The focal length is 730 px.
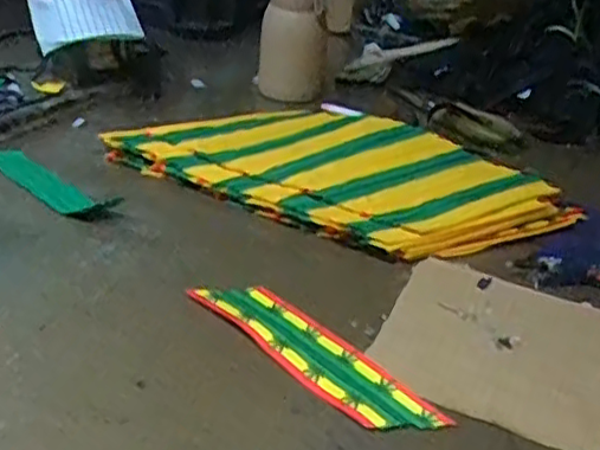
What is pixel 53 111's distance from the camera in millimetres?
768

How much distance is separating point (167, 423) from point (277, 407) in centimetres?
6.7

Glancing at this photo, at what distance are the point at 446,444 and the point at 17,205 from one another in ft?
1.331

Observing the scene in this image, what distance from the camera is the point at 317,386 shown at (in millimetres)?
458

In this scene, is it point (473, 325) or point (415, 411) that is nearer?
point (415, 411)

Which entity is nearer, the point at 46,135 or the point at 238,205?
the point at 238,205

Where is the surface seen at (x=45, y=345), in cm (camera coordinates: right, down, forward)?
(-16.1, 7.6, 46.7)

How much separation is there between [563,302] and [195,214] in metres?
0.308

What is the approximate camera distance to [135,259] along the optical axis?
56.3 centimetres

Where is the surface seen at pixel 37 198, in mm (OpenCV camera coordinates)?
(-225, -23, 634)

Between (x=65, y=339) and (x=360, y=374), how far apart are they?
191 millimetres

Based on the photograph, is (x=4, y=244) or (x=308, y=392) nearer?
(x=308, y=392)

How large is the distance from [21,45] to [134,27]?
19.5cm

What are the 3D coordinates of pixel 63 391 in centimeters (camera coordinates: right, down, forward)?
(-14.0, 9.8, 43.6)

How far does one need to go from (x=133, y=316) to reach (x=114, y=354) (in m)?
0.039

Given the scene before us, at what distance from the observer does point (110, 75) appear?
833mm

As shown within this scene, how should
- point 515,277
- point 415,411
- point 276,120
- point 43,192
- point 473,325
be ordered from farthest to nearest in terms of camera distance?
point 276,120, point 43,192, point 515,277, point 473,325, point 415,411

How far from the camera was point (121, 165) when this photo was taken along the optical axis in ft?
2.264

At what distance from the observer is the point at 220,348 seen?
0.479 meters

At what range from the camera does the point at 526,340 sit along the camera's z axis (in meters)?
0.517

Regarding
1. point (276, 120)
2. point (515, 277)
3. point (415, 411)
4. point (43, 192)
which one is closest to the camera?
point (415, 411)

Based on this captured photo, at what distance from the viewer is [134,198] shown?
0.631 m

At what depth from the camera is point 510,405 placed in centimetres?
45.8
